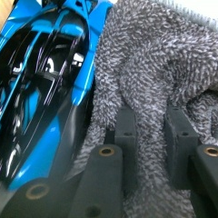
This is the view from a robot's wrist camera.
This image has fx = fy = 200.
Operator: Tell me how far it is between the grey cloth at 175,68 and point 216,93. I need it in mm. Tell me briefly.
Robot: Approximately 25 mm.
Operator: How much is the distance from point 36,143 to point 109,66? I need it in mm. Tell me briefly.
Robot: About 47 mm, straight-line.
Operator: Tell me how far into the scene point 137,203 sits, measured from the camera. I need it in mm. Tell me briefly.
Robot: Somewhere near 75 mm.
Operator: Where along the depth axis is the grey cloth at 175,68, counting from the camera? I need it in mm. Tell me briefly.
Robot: Its depth is about 77 mm.
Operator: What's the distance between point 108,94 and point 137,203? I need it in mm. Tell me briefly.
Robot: It's about 46 mm.
